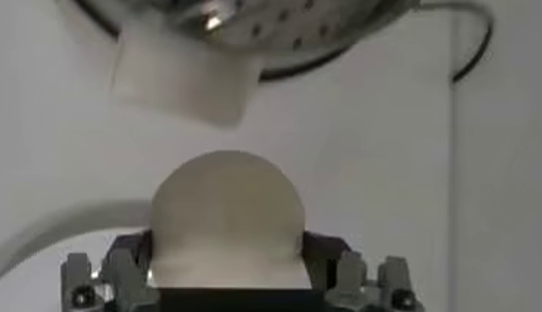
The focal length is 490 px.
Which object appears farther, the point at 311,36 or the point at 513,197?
the point at 513,197

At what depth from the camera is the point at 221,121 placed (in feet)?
1.59

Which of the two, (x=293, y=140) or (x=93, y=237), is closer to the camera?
(x=93, y=237)

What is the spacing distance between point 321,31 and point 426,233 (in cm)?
28.6

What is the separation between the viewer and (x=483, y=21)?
0.59 meters

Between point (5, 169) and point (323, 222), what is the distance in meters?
0.31

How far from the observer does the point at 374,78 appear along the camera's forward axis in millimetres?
552

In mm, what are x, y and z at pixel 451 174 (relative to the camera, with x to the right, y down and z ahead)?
(197, 20, 575)

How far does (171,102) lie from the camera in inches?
18.46

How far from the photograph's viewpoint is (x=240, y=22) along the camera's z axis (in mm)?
346

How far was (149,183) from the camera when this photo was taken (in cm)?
45.4

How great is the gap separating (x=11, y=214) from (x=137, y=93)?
0.522 ft

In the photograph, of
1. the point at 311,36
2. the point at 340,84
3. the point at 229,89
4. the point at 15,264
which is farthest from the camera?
the point at 340,84

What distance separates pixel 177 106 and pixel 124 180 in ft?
0.29

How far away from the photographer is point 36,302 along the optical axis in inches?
15.61

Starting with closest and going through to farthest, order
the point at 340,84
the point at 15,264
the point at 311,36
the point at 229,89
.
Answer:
the point at 311,36
the point at 15,264
the point at 229,89
the point at 340,84

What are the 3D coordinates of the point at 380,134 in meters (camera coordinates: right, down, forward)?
(0.116, -0.024, 0.548)

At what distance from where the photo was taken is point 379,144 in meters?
0.55

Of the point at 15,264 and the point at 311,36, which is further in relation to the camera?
the point at 15,264

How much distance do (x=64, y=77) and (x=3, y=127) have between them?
0.233ft

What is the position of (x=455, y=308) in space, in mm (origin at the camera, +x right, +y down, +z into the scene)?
(193, 161, 555)

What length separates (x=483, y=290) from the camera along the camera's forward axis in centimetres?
52.6

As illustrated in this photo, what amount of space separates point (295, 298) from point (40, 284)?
0.31 metres
